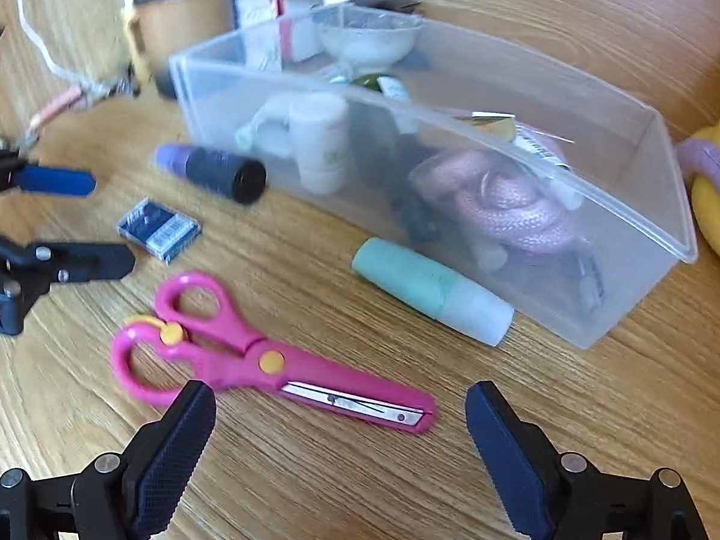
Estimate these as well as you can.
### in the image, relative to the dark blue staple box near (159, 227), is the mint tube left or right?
right

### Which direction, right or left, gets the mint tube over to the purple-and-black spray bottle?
left

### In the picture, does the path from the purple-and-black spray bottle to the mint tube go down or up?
down

